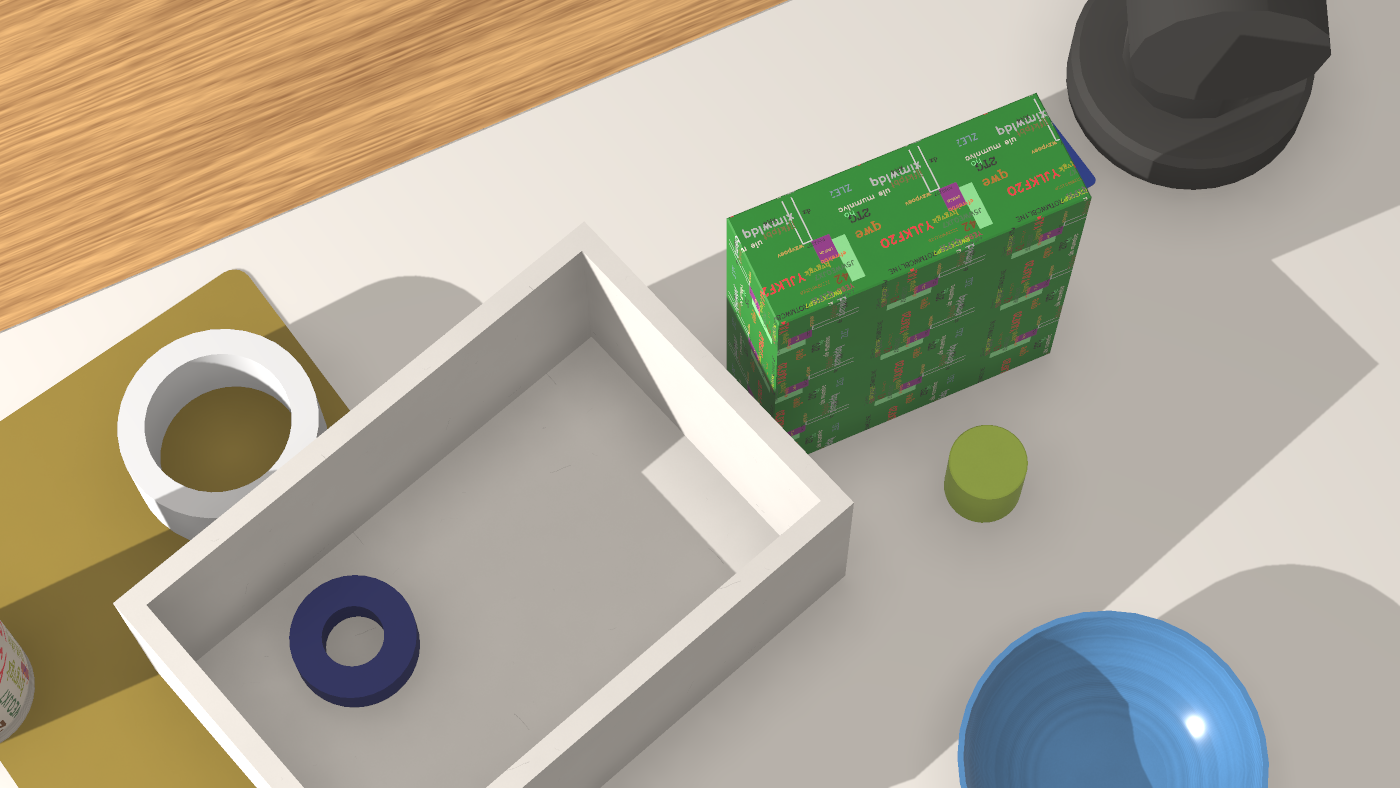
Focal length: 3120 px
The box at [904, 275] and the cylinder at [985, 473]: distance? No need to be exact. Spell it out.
eighteen centimetres
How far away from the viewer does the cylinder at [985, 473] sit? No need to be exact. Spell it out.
one hundred sixty-one centimetres
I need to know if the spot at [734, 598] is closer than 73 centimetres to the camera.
no
